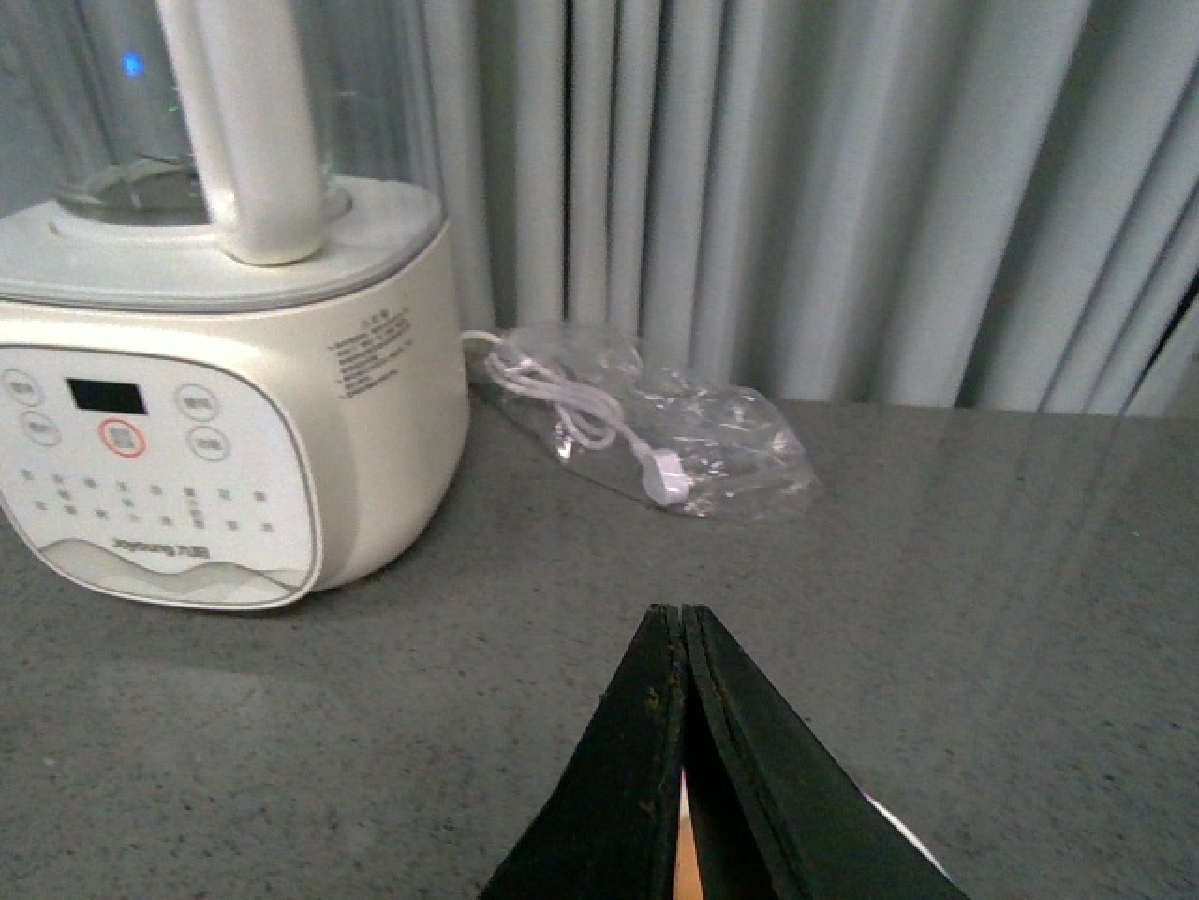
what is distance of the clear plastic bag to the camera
approximately 45.2 centimeters

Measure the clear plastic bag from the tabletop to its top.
approximately 5.3 centimeters

